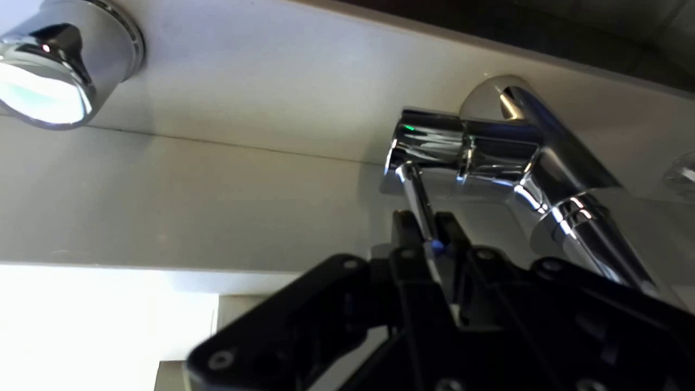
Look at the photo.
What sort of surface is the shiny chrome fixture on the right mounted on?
A pale, smooth surface
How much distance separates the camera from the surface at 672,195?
about 14.5 inches
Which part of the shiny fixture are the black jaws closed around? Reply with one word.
Lever
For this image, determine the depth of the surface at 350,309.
about 4.7 inches
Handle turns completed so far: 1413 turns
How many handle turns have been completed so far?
So far, 1413 turns have been completed.
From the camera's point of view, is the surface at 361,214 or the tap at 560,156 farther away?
the surface at 361,214
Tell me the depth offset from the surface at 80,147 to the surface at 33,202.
about -1.2 inches
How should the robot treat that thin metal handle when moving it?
Move it slowly and gently along its natural direction, without forcing it.
